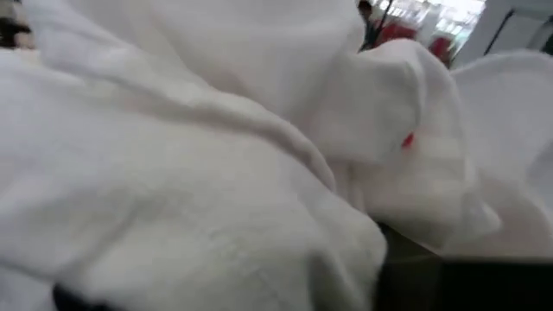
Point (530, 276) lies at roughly 36 millimeters from the camera.
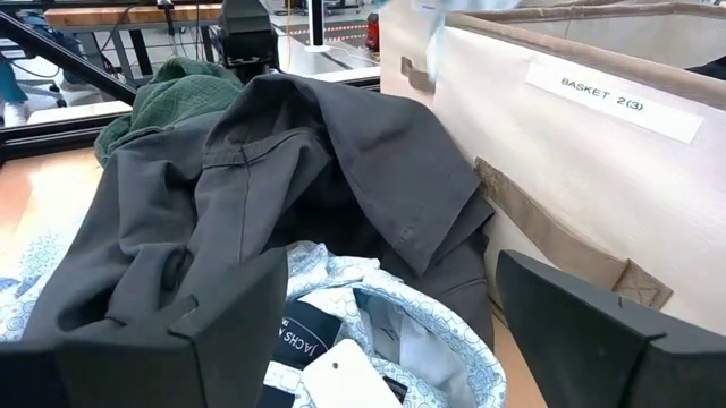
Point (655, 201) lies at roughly 175 millimeters from the camera.
